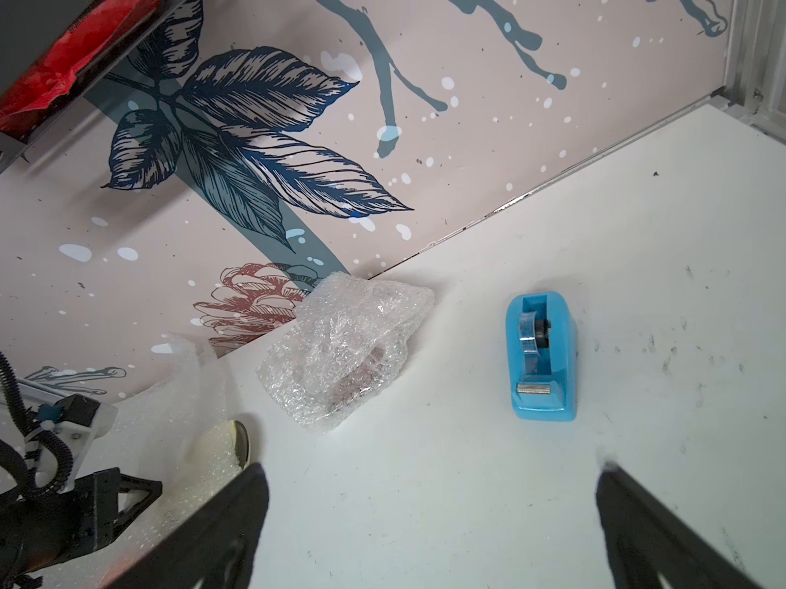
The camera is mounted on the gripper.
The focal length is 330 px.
Forward gap along the gripper's pointing direction between gripper tips and the blue tape dispenser?
A) 0.077 metres B) 0.016 metres C) 0.169 metres D) 0.035 metres
C
